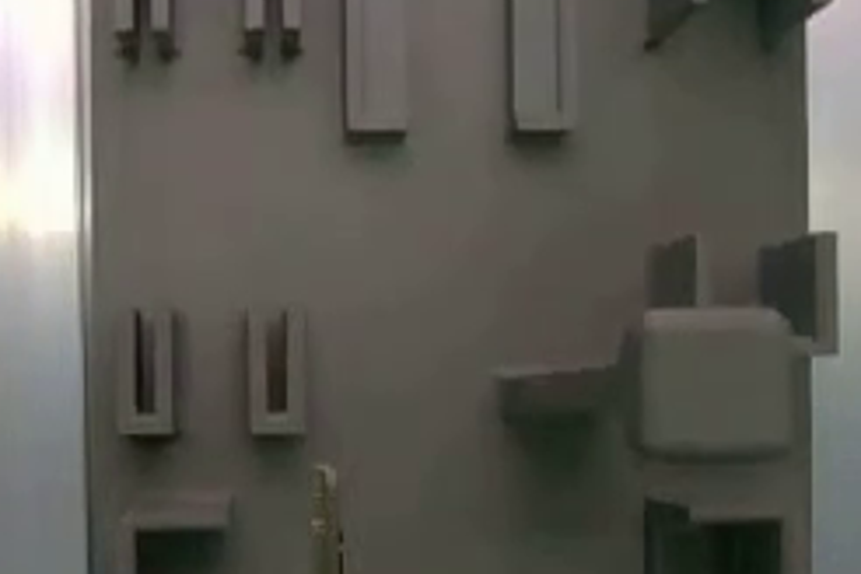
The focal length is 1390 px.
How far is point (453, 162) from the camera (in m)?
0.40
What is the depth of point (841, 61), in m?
0.41
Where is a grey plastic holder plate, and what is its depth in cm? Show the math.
Pixel: (449, 152)
Endpoints: (91, 263), (829, 257)
Apparent size = √((829 − 91)² + (263 − 257)²) = 738 px
Real size ≈ 20.3 cm
Distance from the camera = focal length × real size ÷ apparent size = 1390 × 20.3 ÷ 738 = 38.2 cm
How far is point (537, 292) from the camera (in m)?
0.40
